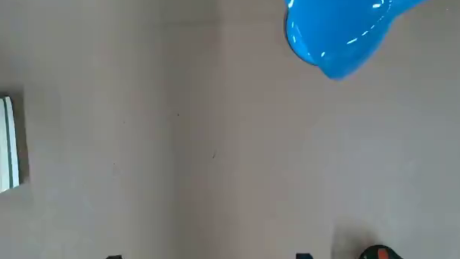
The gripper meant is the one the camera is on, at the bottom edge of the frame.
Checking alignment with the blue desk lamp at x=341, y=12: does the arm go left or right?
Answer: right
Along the approach direction, how far is the blue desk lamp at x=341, y=12 past the fingertips?
Answer: 8.6 centimeters
Which way in the onboard image, up or down, gets the tool pointing at the blue desk lamp at x=341, y=12?
Answer: up
